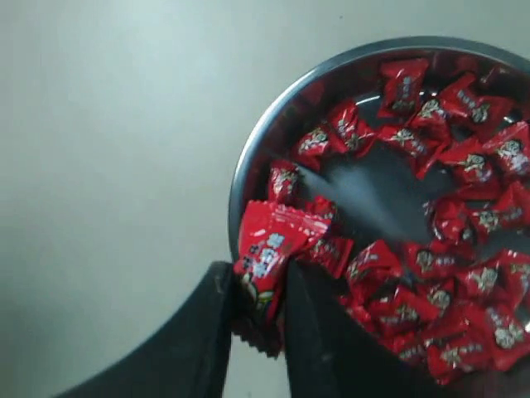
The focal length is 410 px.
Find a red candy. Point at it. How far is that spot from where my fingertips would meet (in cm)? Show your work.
Where the fingertips would meet: at (262, 290), depth ~ 12.0 cm
Red candy: at (403, 75), depth ~ 26.9 cm
Ahead = object depth - fingertip depth = 26.9 - 12.0 = 14.9 cm
Right of the fingertips ~ 9.2 cm
Down from the fingertips ~ -10.2 cm
Total distance = sqrt(ahead**2 + right**2 + down**2) = sqrt(14.9**2 + 9.2**2 + (-10.2)**2) = 20.3 cm
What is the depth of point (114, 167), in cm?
33.0
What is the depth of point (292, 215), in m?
0.124
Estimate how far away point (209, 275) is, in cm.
10.4
